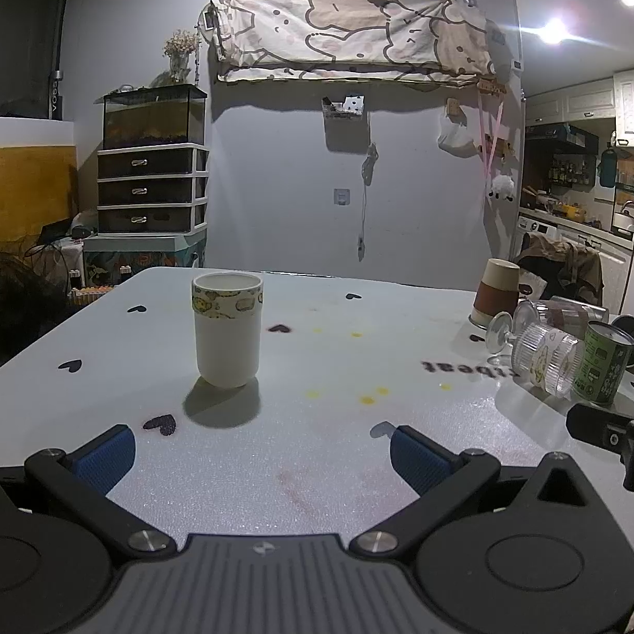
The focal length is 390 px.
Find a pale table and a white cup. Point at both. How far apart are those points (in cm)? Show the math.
Pale table: at (316, 426), depth ~ 31.4 cm
White cup: at (228, 330), depth ~ 32.8 cm
Gap in the image plane ~ 10.8 cm
Depth gap = 32.8 - 31.4 = 1.4 cm
Total distance = sqrt(gap in the image plane**2 + depth gap**2) = sqrt(10.8**2 + 1.4**2) = 10.9 cm
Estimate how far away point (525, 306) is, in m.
0.44
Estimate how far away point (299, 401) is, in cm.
34.7
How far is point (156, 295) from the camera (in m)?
0.60
